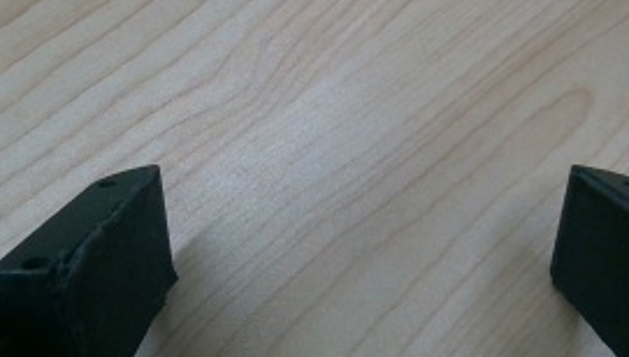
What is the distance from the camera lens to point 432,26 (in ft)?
0.427

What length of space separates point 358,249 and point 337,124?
3.1 centimetres

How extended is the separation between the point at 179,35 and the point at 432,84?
0.210ft

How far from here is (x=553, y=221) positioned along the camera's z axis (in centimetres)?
10.5

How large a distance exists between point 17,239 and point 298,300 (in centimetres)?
6.1

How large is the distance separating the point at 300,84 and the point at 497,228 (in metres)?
0.056

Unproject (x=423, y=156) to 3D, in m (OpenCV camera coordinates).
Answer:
(0.024, -0.005, 0.113)

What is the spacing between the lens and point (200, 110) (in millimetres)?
119

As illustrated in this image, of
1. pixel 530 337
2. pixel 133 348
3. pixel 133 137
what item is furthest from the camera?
pixel 133 137

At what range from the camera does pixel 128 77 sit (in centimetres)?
12.4

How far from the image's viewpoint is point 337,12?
13.3 cm

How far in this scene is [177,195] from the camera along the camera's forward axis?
0.109m

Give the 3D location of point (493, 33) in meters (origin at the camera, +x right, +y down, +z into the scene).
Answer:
(0.046, -0.037, 0.129)

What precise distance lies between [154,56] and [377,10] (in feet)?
0.189

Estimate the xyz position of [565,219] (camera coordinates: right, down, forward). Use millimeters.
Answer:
(36, 6, 70)

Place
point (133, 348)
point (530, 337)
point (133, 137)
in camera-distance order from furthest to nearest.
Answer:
point (133, 137), point (530, 337), point (133, 348)

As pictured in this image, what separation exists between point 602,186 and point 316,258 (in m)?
0.056

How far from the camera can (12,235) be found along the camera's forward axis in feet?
0.346

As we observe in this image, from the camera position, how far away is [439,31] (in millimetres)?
129

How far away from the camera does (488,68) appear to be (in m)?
0.124

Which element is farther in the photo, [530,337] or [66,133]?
[66,133]

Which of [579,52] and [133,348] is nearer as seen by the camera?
[133,348]

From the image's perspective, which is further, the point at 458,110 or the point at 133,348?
the point at 458,110
